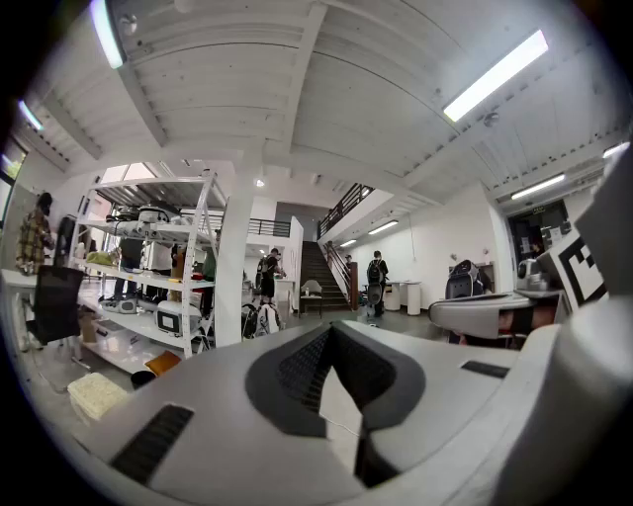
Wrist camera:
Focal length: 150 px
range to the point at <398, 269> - 3.6 m
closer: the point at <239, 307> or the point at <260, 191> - the point at <239, 307>
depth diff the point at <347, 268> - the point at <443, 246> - 1.5 m
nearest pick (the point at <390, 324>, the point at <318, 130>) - the point at <318, 130>
